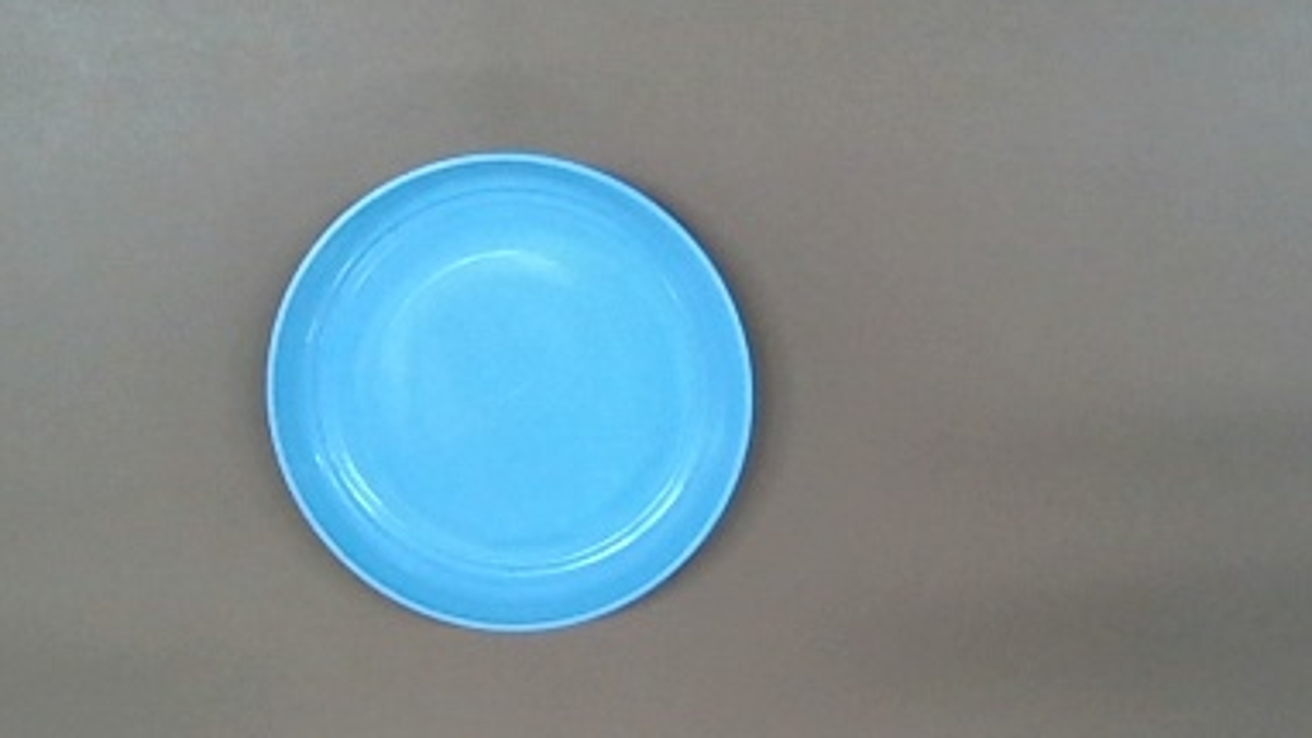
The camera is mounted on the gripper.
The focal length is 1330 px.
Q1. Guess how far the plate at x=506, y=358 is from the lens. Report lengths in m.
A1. The plate at x=506, y=358 sits about 0.563 metres away.

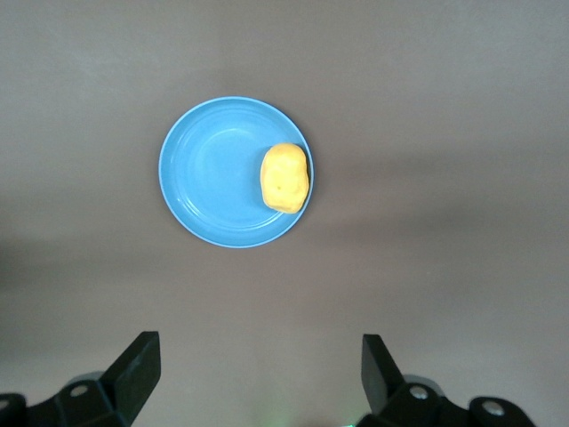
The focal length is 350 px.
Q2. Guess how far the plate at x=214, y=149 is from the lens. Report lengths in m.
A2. The plate at x=214, y=149 sits about 0.454 metres away.

